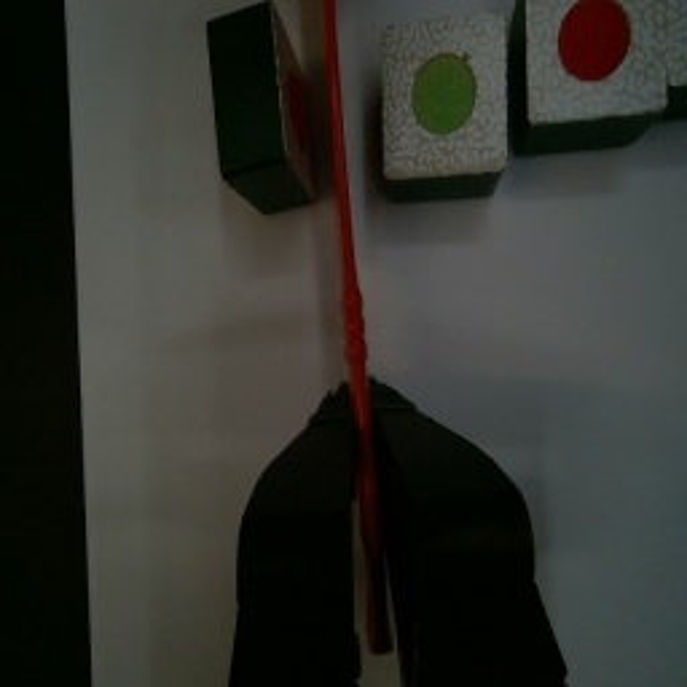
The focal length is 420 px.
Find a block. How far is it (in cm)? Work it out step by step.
Location: (444, 132)
Opposite edges: (382, 107), (505, 107)
Apparent size = 505 - 382 = 123 px
Actual size ~ 3.4 cm
Distance = focal length * actual size / apparent size = 420 * 3.4 / 123 = 11.6 cm
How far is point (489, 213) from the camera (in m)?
0.140
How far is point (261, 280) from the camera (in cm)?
15.6
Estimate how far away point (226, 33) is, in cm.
11.4
